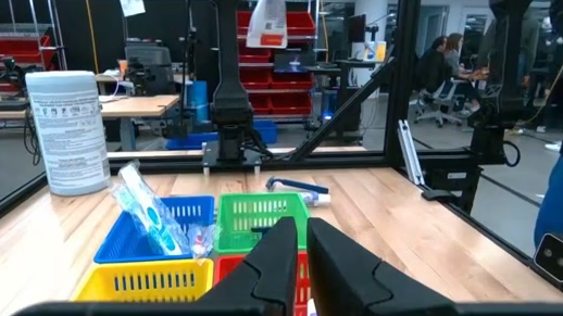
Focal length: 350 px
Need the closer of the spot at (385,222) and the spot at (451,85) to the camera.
the spot at (385,222)
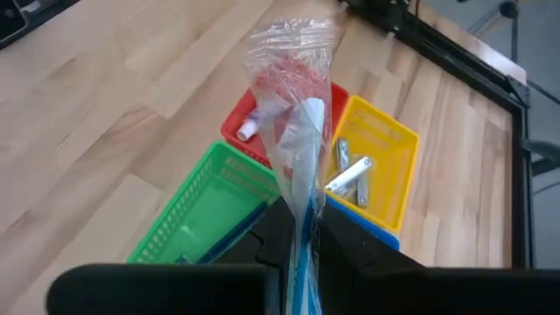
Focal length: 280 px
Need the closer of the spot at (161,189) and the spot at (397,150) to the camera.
the spot at (161,189)
